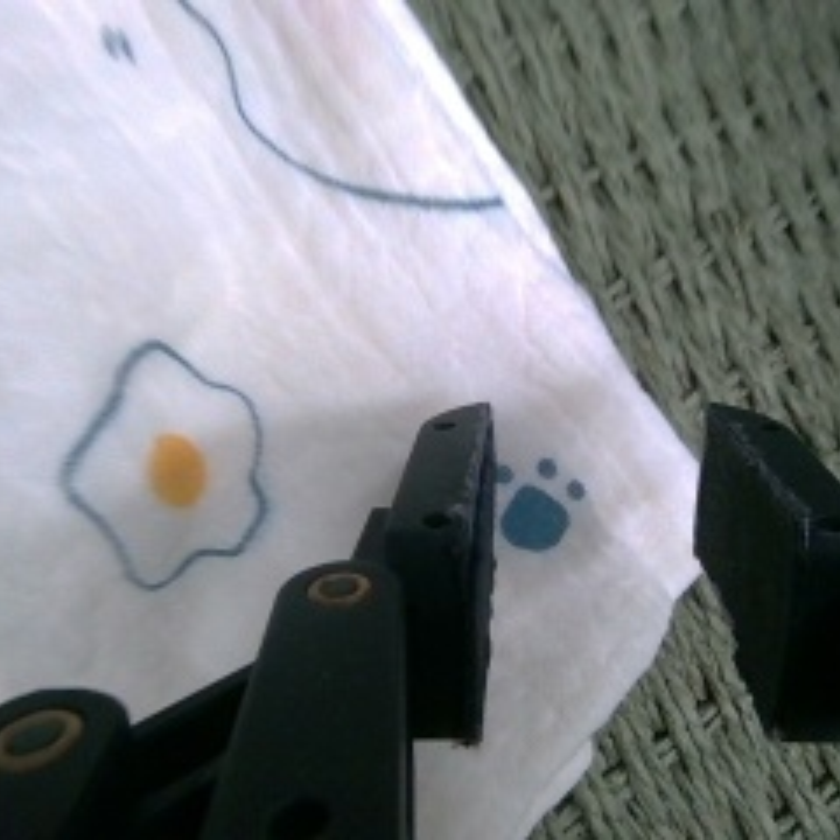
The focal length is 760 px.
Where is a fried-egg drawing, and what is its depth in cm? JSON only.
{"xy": [162, 484], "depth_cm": 12.3}
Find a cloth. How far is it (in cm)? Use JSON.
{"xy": [173, 257], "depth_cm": 12.4}
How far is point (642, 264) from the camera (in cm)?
14.5
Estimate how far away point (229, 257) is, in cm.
12.6
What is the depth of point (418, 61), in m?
0.13
